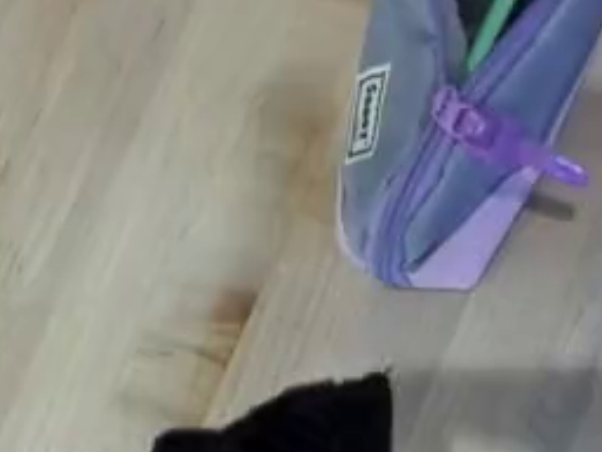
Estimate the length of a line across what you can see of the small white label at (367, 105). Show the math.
Actual size ≈ 3.9 cm
Opposite edges: (359, 158), (374, 67)
Apparent size = sqrt((374 - 359)^2 + (158 - 67)^2) = 92 px
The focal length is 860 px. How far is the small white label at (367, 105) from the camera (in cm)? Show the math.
Depth = focal length * actual size / apparent size = 860 * 3.9 / 92 = 36.5 cm
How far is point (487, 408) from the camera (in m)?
0.384
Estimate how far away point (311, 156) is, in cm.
40.9
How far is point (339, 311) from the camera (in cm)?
39.7
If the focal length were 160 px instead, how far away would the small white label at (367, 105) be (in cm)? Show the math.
Depth = focal length * actual size / apparent size = 160 * 3.9 / 92 = 6.8 cm
